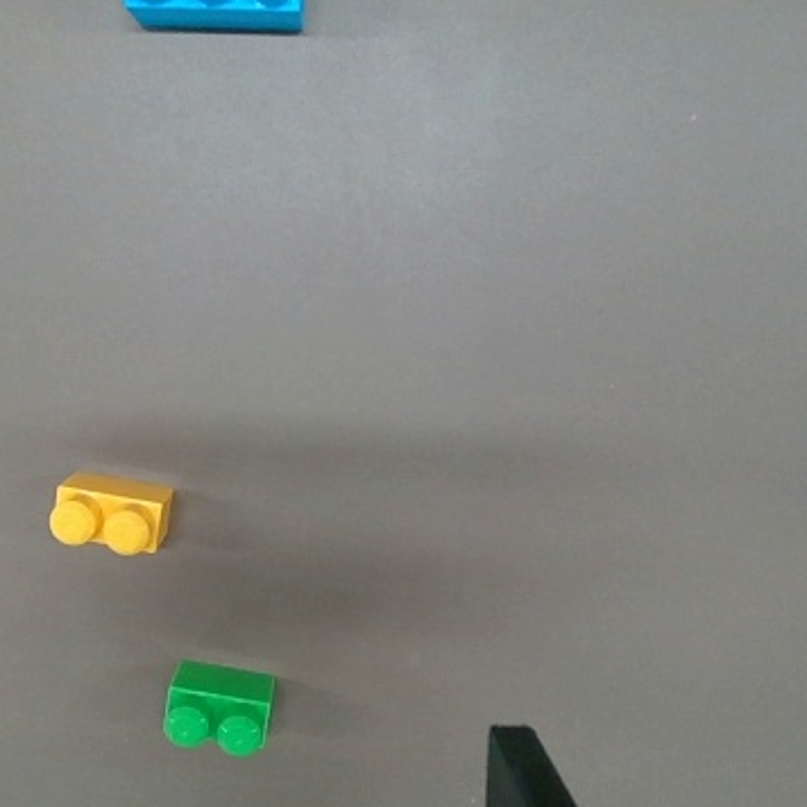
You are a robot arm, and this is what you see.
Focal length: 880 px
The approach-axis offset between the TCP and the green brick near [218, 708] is 0.351 m.
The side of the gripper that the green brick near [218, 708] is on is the left.
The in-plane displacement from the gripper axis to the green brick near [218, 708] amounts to 0.032 m to the left and 0.148 m down.
